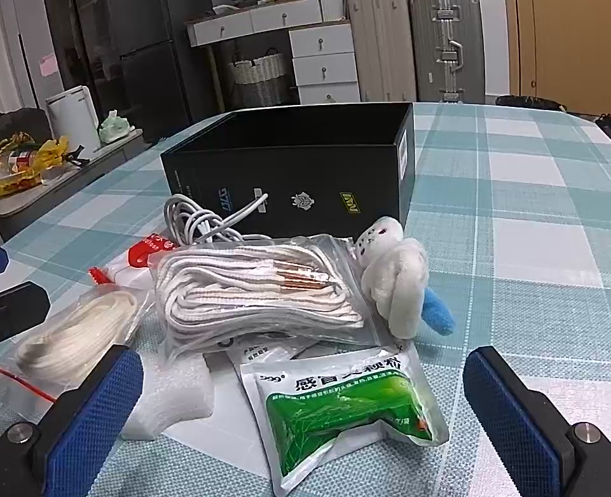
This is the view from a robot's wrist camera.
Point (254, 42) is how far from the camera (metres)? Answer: 2.278 m
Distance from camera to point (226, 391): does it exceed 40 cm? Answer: No
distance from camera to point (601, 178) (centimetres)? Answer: 30.3 cm
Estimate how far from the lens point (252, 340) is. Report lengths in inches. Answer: 7.2 in
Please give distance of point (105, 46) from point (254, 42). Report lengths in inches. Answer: 44.9 in
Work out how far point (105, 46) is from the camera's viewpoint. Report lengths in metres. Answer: 2.309 m
